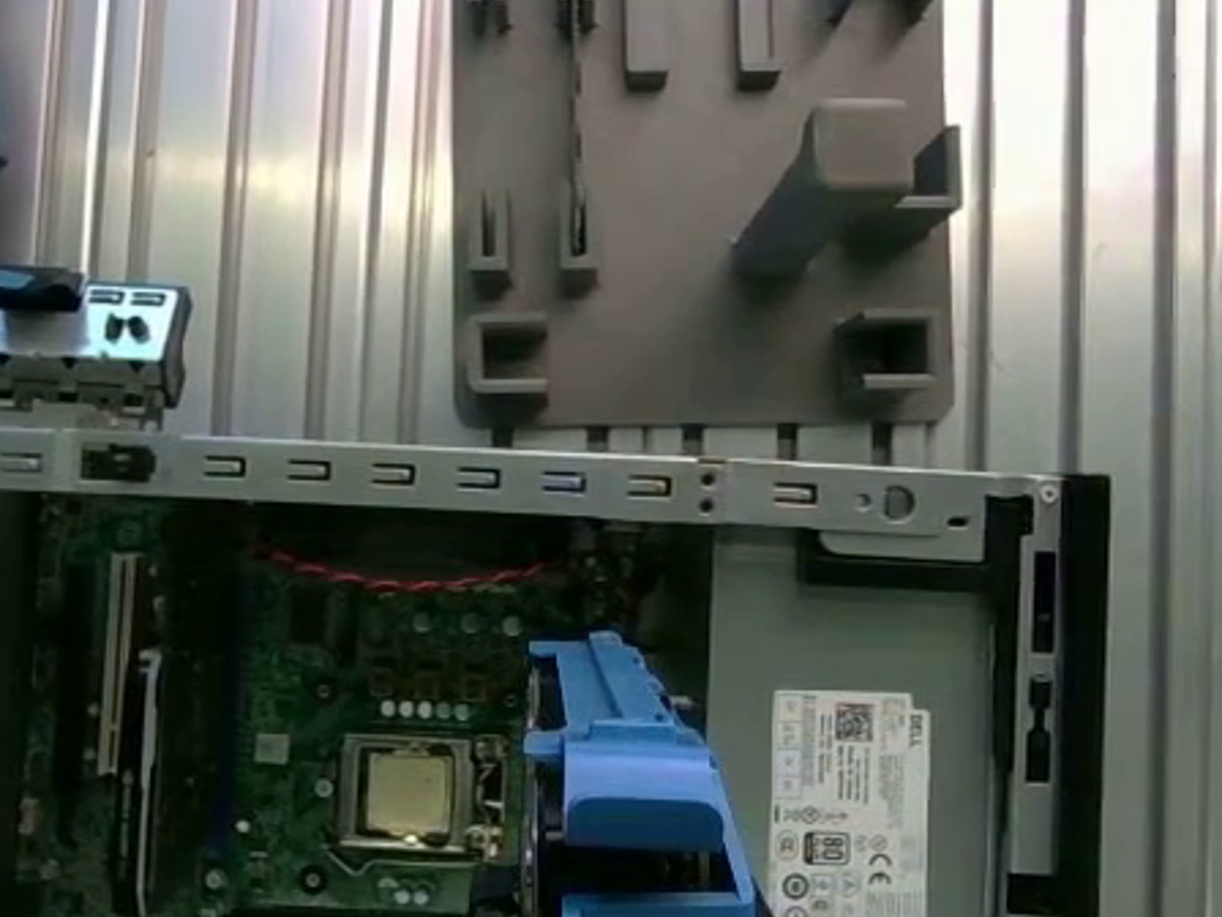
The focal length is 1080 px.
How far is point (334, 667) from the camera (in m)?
0.43
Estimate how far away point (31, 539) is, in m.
0.43
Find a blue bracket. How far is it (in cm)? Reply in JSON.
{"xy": [639, 863], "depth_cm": 12.0}
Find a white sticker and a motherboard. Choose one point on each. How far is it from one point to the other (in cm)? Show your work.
White sticker: pixel (857, 792), depth ≈ 28.9 cm
Motherboard: pixel (369, 751), depth ≈ 42.3 cm
Difference in the image plane ≈ 15.6 cm
Depth difference = 42.3 - 28.9 = 13.4 cm
Total distance = sqrt(difference in the image plane^2 + depth difference^2) = sqrt(15.6^2 + 13.4^2) = 20.6 cm
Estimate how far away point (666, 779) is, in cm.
11.8
